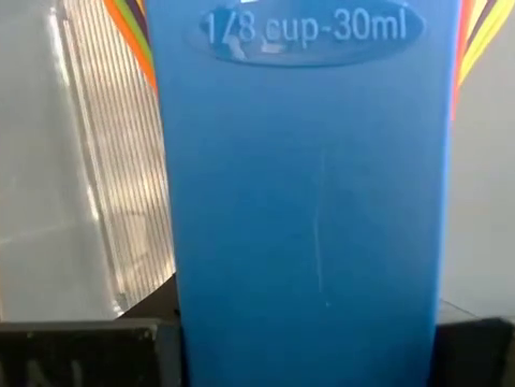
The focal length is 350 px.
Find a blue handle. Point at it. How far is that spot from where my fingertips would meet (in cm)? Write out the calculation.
Where the fingertips would meet: at (281, 253), depth ≈ 10.9 cm
Blue handle: at (304, 269), depth ≈ 5.5 cm
Forward = object depth - fingertip depth = 5.5 - 10.9 = -5.4 cm
Right of the fingertips ≈ -0.2 cm
Down from the fingertips ≈ -0.7 cm
Total distance = √(forward² + right² + down²) = √((-5.4)² + (-0.2)² + (-0.7)²) = 5.4 cm
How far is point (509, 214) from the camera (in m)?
0.256
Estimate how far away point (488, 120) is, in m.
0.248
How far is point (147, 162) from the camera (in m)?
0.230
